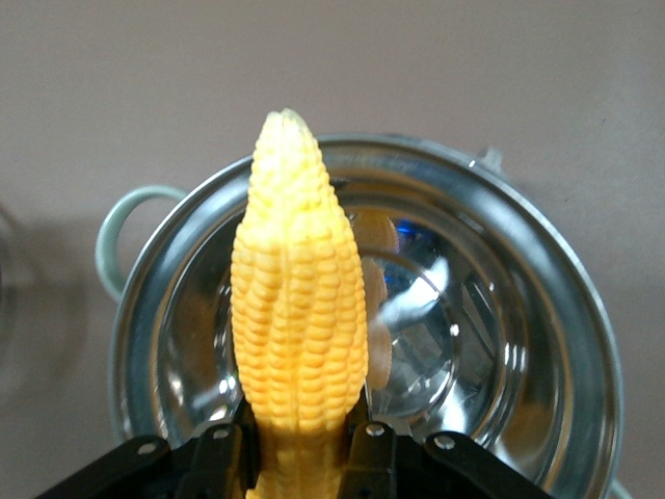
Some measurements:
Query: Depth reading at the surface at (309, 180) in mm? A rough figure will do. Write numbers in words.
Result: One hundred fourteen millimetres
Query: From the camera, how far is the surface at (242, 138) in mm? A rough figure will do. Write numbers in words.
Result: Three hundred twenty-six millimetres
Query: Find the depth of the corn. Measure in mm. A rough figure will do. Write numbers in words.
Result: One hundred fifteen millimetres
